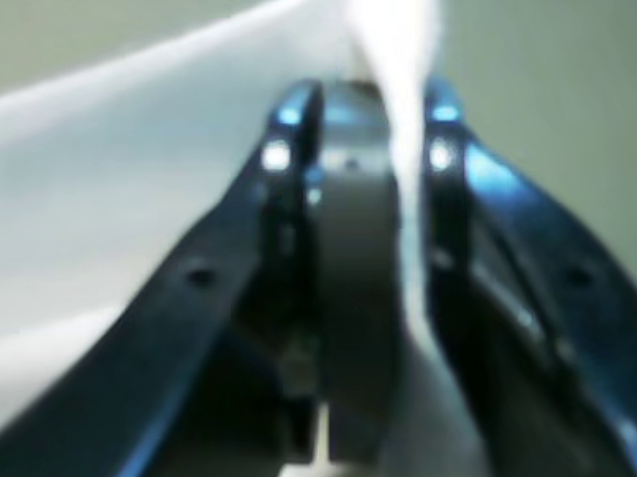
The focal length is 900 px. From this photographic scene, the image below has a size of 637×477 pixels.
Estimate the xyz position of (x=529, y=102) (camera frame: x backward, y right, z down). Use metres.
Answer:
(-0.387, 0.093, -0.060)

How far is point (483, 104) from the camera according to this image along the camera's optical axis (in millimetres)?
387

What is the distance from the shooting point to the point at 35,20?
0.379 m

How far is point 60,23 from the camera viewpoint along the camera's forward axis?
379 millimetres

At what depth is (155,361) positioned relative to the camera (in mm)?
75

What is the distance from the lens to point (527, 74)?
15.00 inches

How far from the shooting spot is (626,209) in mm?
410

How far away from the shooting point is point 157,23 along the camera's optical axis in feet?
1.237

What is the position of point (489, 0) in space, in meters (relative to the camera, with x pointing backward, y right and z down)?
(-0.368, 0.072, -0.100)

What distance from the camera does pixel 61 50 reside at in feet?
1.258

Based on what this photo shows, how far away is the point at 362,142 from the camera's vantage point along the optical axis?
100mm
